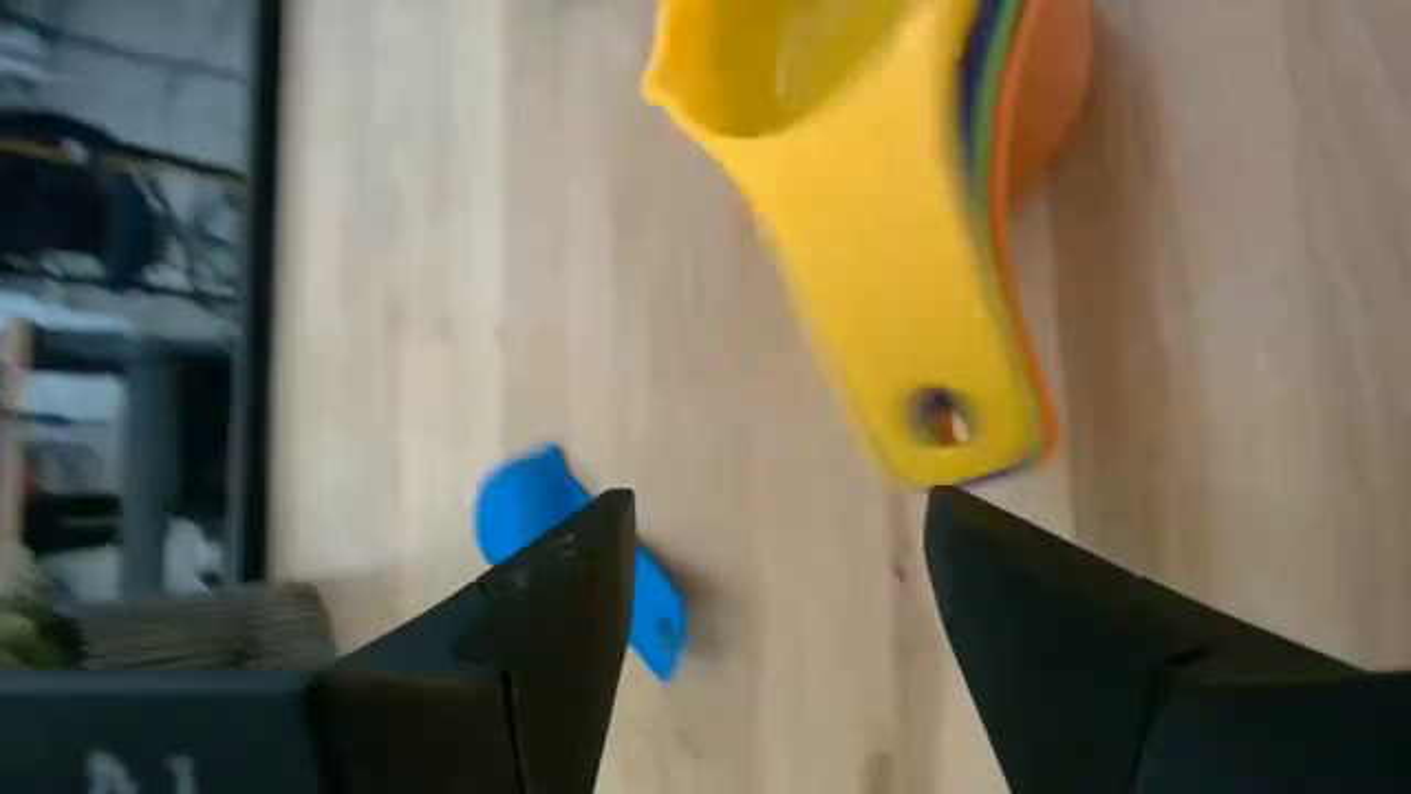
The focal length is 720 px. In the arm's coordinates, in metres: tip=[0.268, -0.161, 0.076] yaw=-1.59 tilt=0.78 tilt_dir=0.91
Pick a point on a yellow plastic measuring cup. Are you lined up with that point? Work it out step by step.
Yellow plastic measuring cup: pixel (918, 342)
Where the gripper would land if it went straight down: (969, 503)
Offset right in the picture ~ 0.009 m (measured parallel to the ground, though from here the point appears left of the landing spot)
Offset up in the picture ~ 0.031 m
Picture right, in the arm's axes = (cos(yaw), sin(yaw)) = (cos(-1.59), sin(-1.59)) = (-0.019, -1.000)
Picture up, in the arm's axes = (-sin(yaw), cos(yaw)) = (1.000, -0.019)
Move = offset right * picture right + offset up * picture up = 0.009 * (-0.019, -1.000) + 0.031 * (1.000, -0.019) = (0.031, -0.010) m
Goal = tip + move = (0.268, -0.161) + (0.031, -0.010) = (0.299, -0.171) m
Length of the move = sqrt(0.031**2 + (-0.010)**2) = 0.033 m
Lined up (within 0.02 m)? 0.033 >= 0.02, so no
